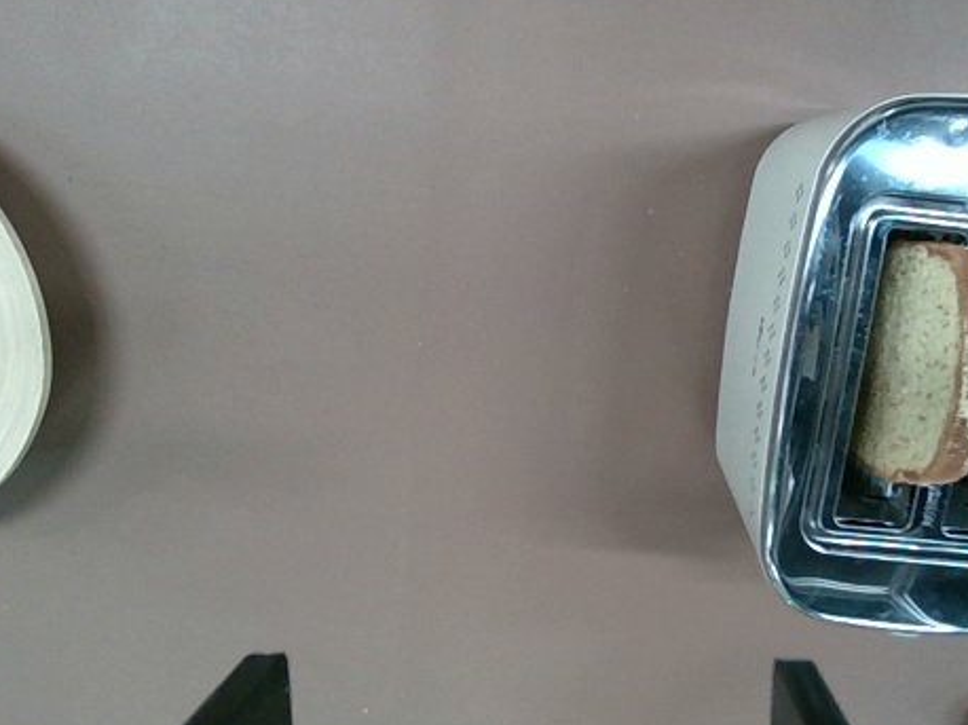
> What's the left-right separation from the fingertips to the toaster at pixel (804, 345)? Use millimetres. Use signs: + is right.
+107
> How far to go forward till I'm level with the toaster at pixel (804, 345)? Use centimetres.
20.6
